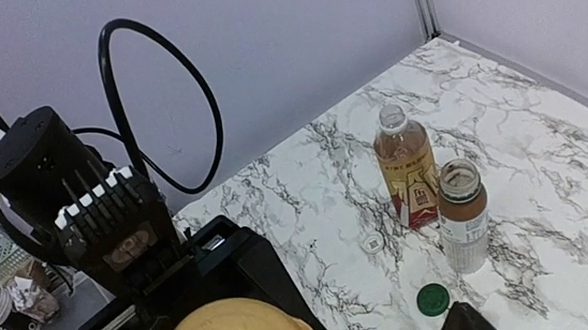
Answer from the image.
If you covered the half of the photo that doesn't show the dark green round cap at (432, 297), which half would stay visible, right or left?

right

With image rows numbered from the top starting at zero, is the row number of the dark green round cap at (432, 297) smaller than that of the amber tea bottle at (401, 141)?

no

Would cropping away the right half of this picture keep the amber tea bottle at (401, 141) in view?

no

